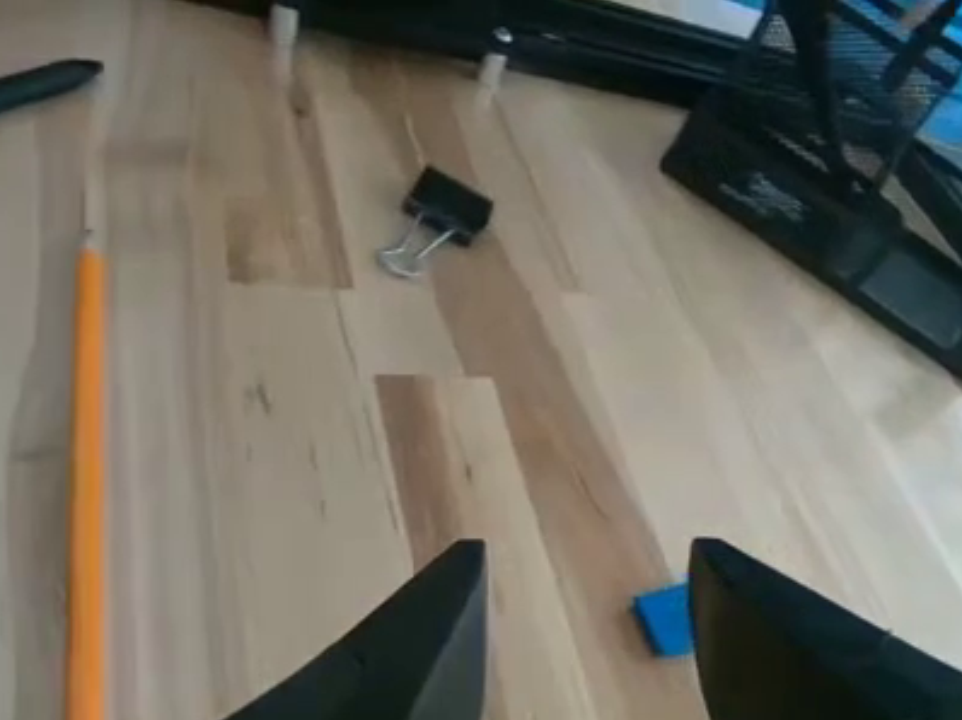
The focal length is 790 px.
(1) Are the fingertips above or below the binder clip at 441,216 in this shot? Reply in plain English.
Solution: In the shot, the fingertips are below the binder clip at 441,216.
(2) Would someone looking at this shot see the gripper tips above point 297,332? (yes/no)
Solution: No.
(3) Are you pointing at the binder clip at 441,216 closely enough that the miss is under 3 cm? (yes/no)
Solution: No
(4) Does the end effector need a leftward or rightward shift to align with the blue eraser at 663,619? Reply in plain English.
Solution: To line up with the blue eraser at 663,619, the gripper must shift right.
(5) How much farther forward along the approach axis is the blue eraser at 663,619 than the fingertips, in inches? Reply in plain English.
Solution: Along the gripper's pointing direction, the blue eraser at 663,619 lies ahead of the fingertips by 4.4 in.
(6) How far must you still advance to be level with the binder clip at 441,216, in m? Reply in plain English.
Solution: Looking down the gripper's axis, the fingertips are behind the binder clip at 441,216 by 0.231 m.
